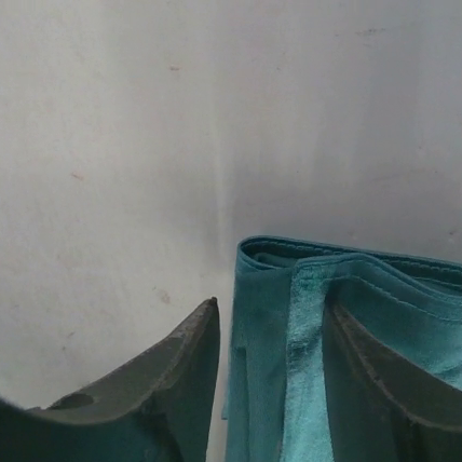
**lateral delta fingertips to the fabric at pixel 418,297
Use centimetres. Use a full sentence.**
The left/right displacement of the fabric at pixel 418,297 relative to the tool tip is 4.2 centimetres to the right.

